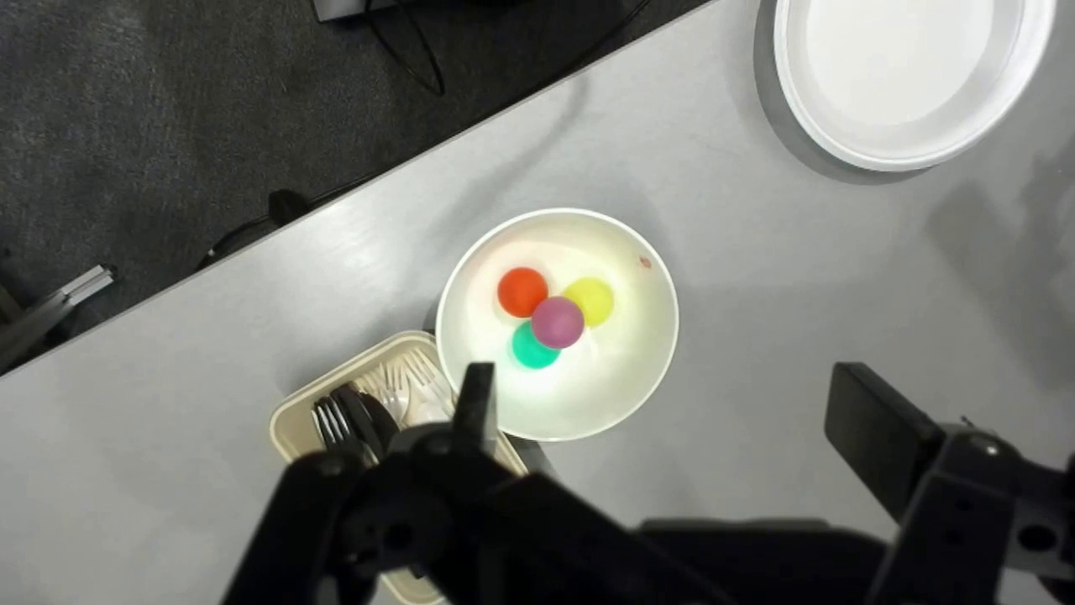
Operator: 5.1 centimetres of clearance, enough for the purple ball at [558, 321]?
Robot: Yep.
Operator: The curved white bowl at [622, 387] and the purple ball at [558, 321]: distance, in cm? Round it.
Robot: 8 centimetres.
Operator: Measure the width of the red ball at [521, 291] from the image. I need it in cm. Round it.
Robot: 4 centimetres.
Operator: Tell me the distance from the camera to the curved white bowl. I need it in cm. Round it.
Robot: 49 centimetres.
